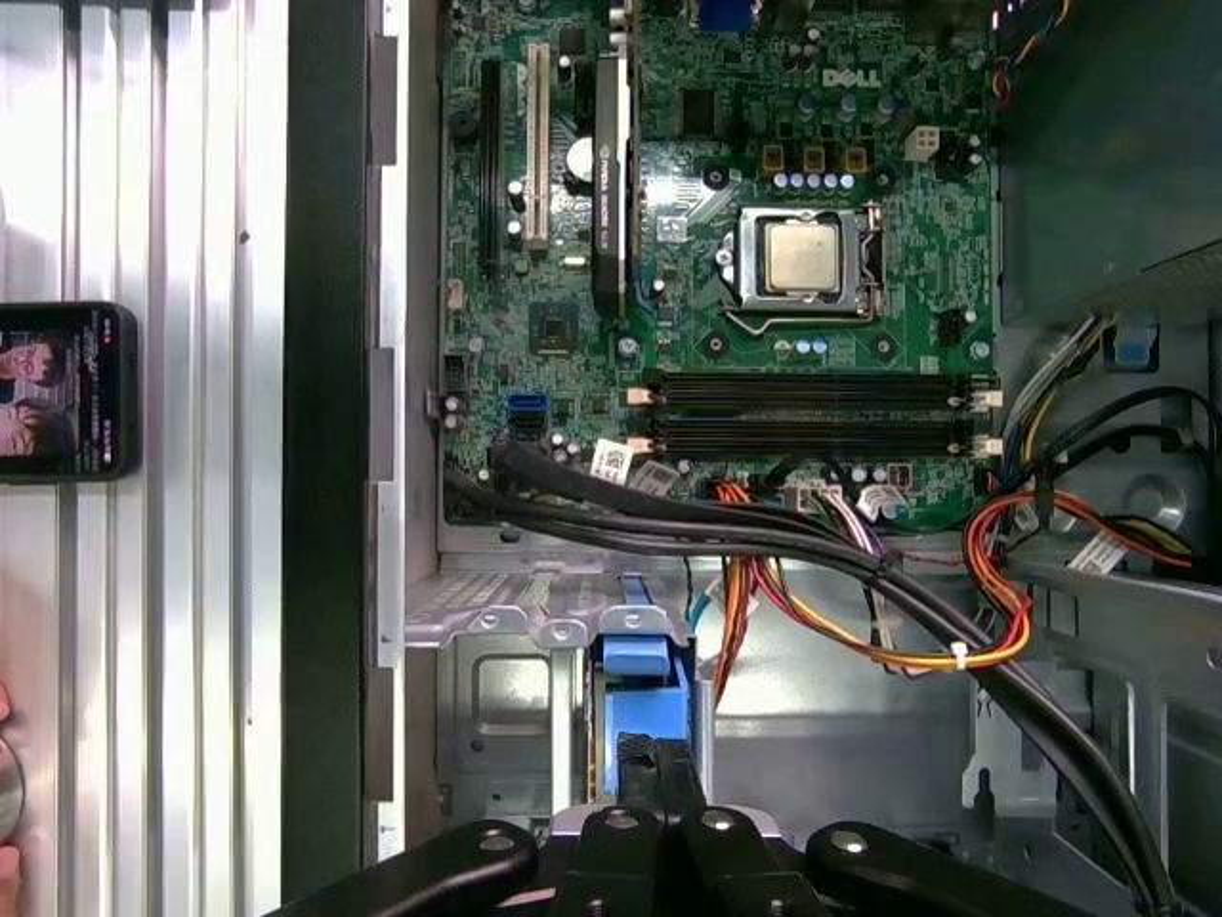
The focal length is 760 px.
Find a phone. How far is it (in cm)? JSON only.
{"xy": [69, 354], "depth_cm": 33.0}
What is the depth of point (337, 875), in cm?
17.1
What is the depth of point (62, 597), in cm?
34.3
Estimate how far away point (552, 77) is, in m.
0.331
